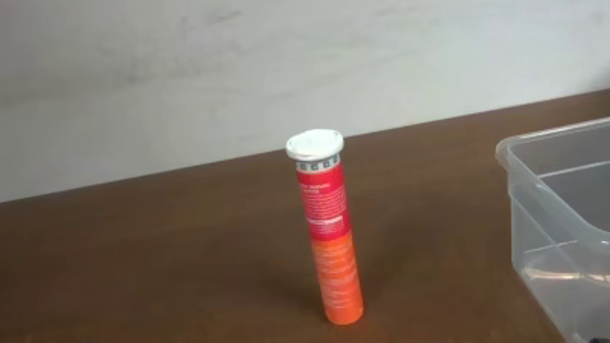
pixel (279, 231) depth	47 cm.
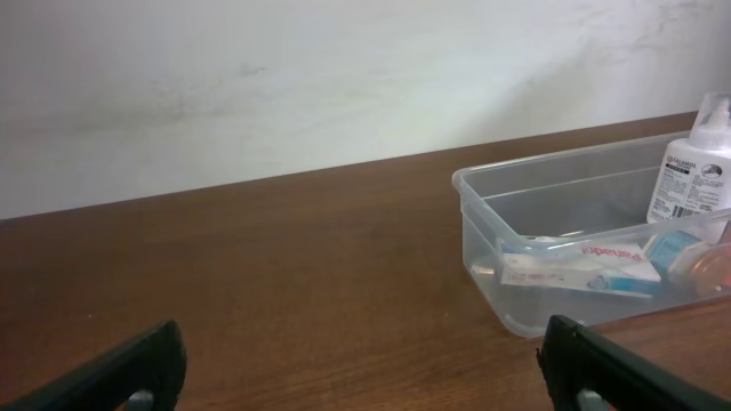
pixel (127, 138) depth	56 cm.
